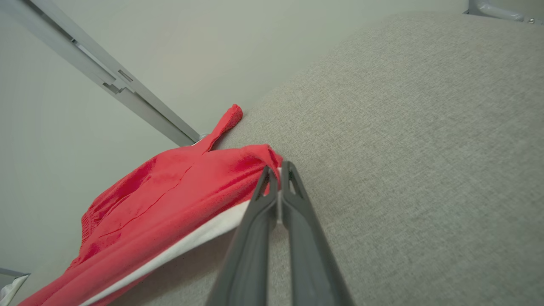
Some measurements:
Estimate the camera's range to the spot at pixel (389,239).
0.132 m.

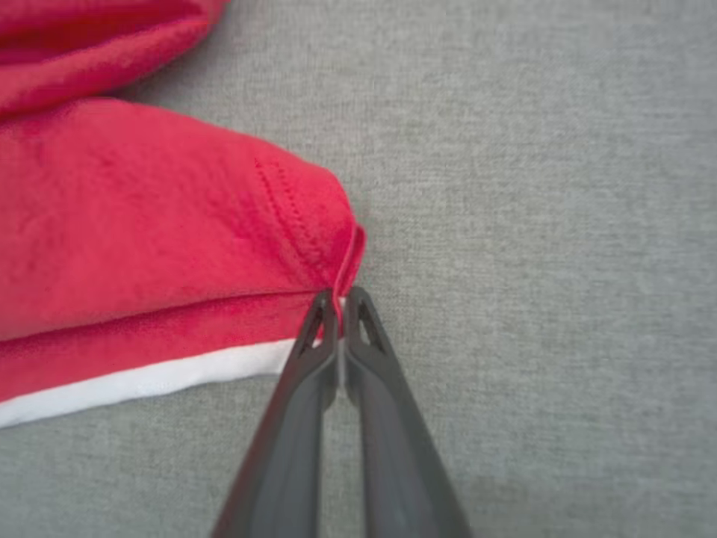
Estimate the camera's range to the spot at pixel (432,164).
0.120 m.

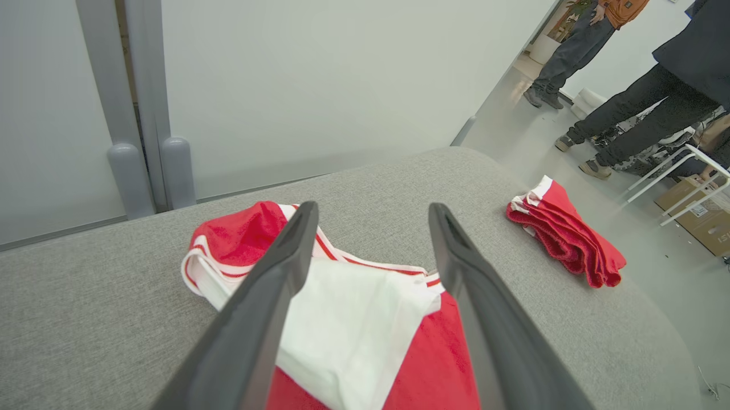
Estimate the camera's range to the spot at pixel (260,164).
0.582 m.

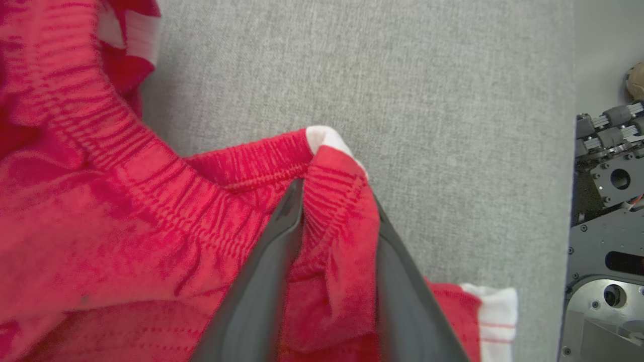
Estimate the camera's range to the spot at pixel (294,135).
0.096 m.

